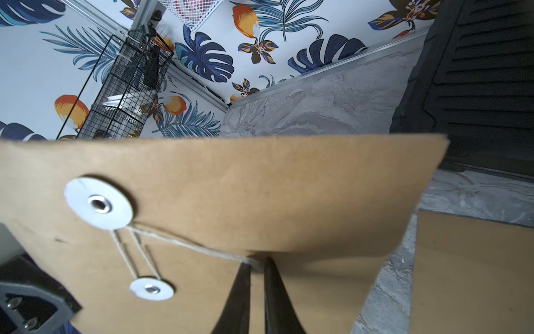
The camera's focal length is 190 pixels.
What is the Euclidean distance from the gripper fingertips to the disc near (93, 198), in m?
Approximately 0.078 m.
